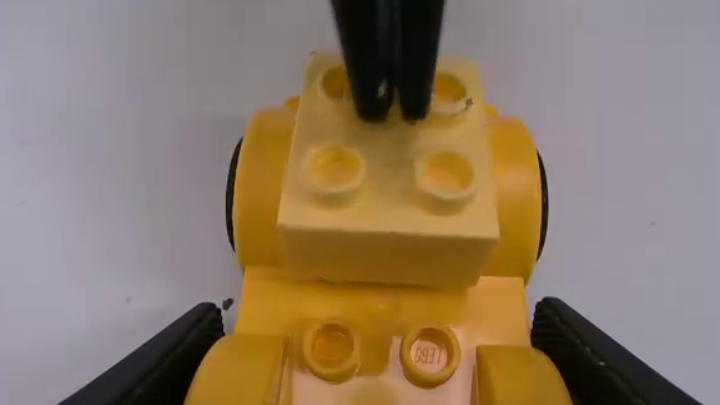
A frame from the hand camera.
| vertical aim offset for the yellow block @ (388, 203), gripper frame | up 3.4 cm |
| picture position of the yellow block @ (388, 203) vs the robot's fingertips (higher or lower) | higher |
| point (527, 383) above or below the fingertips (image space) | below |
